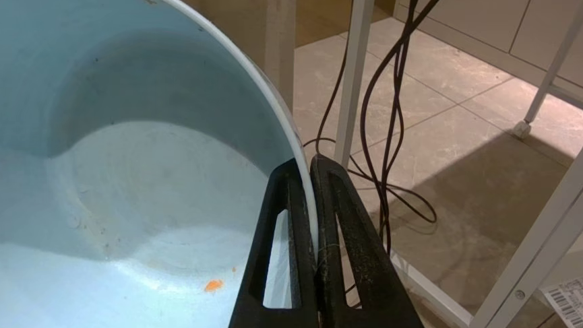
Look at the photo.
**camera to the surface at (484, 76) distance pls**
158.5 centimetres

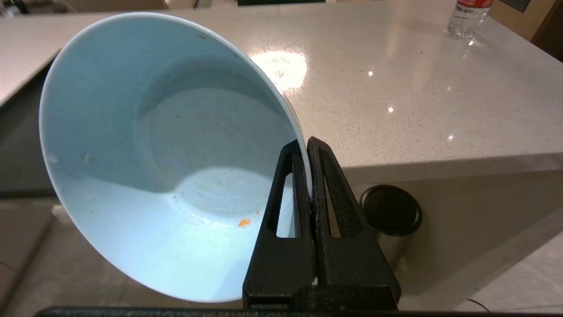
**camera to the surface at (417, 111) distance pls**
43.8 centimetres

